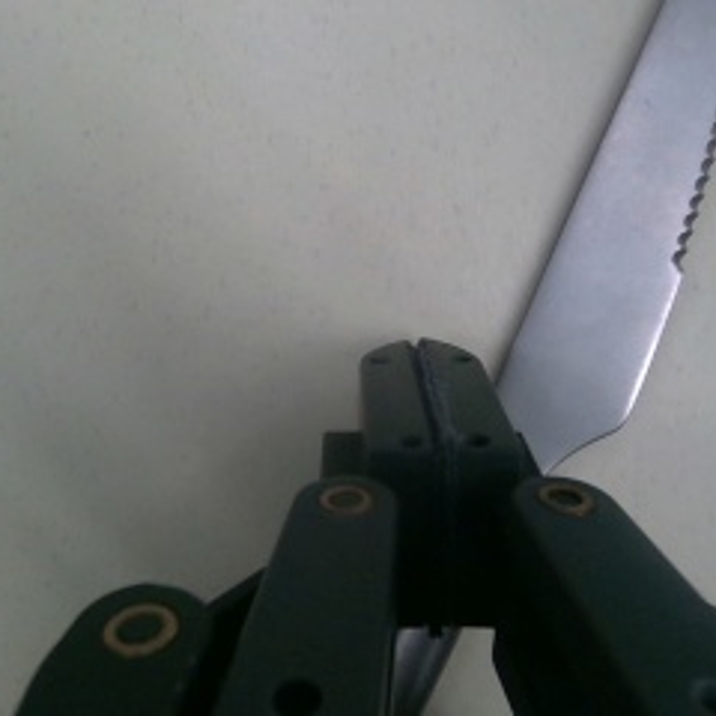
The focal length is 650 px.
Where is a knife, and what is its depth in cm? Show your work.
Position in the image: (586, 341)
Endpoints: (574, 207), (681, 252)
Apparent span = sqrt((681 - 574)**2 + (252 - 207)**2) = 116 px
True span ~ 1.9 cm
Distance = focal length * true span / apparent span = 650 * 1.9 / 116 = 10.6 cm
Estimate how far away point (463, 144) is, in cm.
11.1
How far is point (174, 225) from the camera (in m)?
0.115
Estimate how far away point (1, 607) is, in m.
0.118
